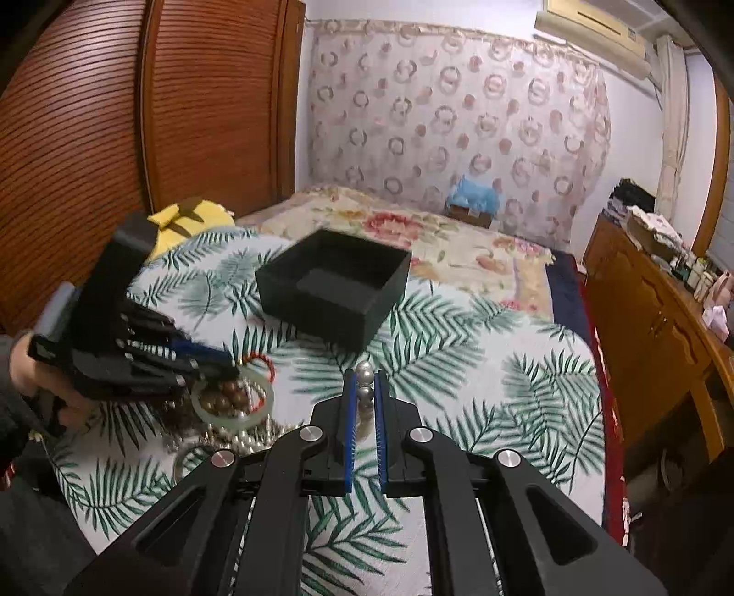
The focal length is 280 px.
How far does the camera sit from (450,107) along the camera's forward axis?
1.549m

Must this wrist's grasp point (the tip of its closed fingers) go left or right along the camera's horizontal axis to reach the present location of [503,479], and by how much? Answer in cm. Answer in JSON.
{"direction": "right", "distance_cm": 3.2}

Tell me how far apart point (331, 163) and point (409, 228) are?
4.333 ft

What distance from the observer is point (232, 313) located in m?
0.303

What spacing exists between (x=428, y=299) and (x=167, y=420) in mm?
311

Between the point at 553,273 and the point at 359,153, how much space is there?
1.671 meters

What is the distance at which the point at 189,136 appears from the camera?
0.736 m

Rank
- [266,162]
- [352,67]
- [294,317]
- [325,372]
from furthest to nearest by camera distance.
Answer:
[352,67] → [266,162] → [294,317] → [325,372]

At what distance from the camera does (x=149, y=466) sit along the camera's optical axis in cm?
15.3

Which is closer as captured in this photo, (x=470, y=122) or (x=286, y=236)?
(x=286, y=236)

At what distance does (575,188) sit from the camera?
145.6cm

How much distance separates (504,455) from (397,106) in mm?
2217

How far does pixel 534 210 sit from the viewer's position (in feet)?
5.565

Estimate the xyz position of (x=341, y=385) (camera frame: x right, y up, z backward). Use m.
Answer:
(-0.021, -0.067, -0.243)

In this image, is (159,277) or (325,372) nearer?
(325,372)

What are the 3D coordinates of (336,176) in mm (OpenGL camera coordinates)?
(-247, 1106, -2169)

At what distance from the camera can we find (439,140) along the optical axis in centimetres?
173.0

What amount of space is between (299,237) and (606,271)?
1.832 metres

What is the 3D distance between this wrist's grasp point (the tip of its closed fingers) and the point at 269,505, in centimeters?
8.6

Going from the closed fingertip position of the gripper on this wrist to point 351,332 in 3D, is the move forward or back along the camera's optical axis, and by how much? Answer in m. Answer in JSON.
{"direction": "forward", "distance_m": 0.127}

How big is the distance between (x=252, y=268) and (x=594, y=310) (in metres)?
1.952

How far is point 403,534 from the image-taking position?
0.479 ft

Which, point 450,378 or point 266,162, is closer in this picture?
point 450,378

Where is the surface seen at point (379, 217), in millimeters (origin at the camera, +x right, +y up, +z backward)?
(64, 434, -1289)

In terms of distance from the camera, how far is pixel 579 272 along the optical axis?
162.0cm

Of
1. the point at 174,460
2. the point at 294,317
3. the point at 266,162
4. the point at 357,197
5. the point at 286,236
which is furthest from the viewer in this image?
the point at 357,197

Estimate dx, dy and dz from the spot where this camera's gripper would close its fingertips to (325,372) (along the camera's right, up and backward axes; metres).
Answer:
(-0.038, -0.021, -0.124)
